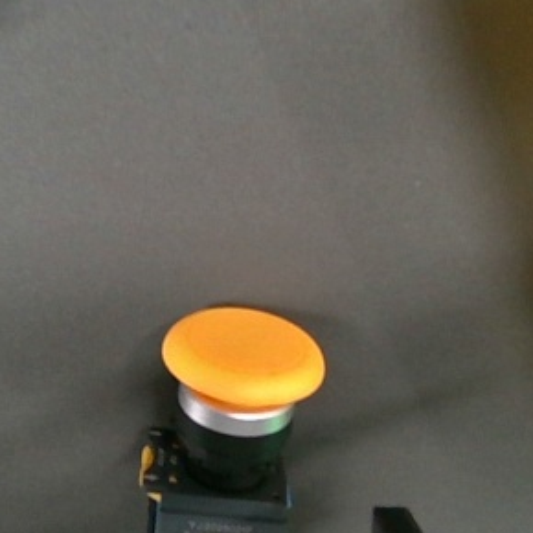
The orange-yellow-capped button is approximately 3.8 centimetres in width.
